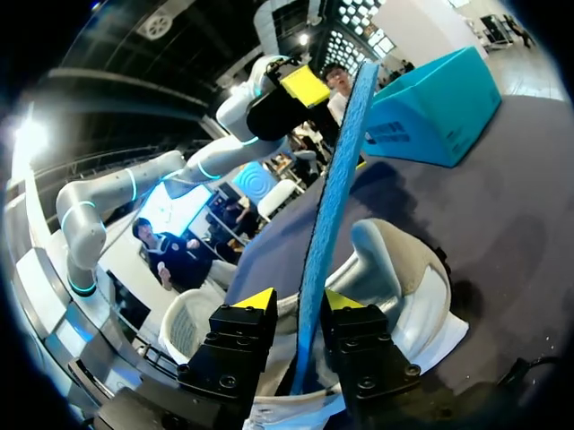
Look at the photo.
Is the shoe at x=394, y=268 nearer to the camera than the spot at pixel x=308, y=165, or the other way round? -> The shoe at x=394, y=268.
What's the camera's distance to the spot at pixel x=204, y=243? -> 279.2 cm.
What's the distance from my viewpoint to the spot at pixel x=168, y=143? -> 463.7 cm.
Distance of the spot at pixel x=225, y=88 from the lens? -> 471.2 cm.
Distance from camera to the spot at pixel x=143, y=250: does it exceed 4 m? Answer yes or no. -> No.
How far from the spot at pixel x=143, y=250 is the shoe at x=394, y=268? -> 336.0 cm.
